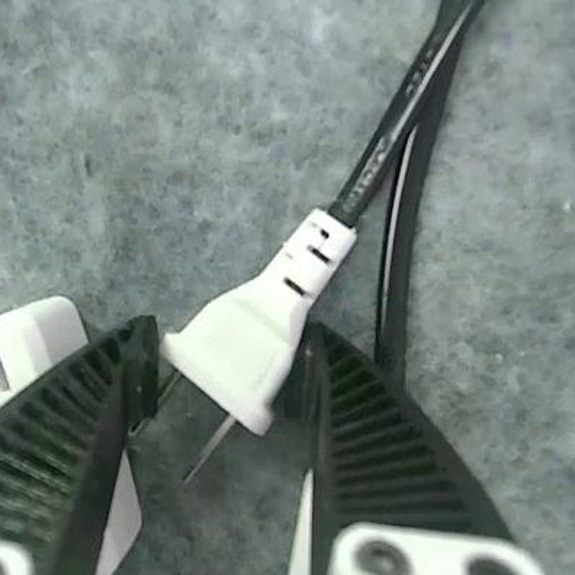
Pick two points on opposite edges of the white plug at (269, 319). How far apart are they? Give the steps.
True size ≈ 3.8 cm
Endpoints: (207, 393), (348, 227)
Size in the image = √((348 - 207)² + (393 - 227)²) = 218 px
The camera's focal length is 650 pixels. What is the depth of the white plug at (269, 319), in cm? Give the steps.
Distance = focal length × true size / size in the image = 650 × 3.8 / 218 = 11.3 cm
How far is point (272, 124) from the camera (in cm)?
12.1
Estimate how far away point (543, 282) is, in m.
0.113
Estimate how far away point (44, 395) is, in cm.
10.2
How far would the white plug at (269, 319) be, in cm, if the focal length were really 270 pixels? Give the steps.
Distance = focal length × true size / size in the image = 270 × 3.8 / 218 = 4.7 cm
